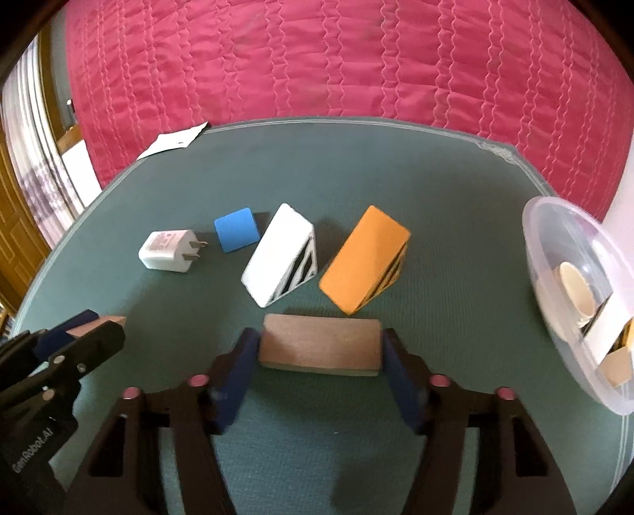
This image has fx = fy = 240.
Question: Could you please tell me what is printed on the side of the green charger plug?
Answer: The charger plug is white rather than green, and it has small, faint reddish print on its side.

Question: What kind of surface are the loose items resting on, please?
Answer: They are resting on a dark grey-green surface with a curved edge.

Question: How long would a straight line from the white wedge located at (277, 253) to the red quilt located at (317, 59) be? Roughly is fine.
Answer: Taking depth into account, the white wedge located at (277, 253) and the red quilt located at (317, 59) are 0.40m apart.

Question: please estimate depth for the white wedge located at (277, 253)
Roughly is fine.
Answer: From where the picture was taken, the white wedge located at (277, 253) is about 0.14m away.

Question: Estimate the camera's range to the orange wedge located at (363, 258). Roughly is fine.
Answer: In camera coordinates, the orange wedge located at (363, 258) has a depth of 0.13m.

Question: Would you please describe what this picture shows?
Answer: Black gripper fingers are positioned around a plain wooden block, with a blue block, white and orange striped wedges, a white plug and a clear container of blocks nearby, and a pink quilted cover behind them.

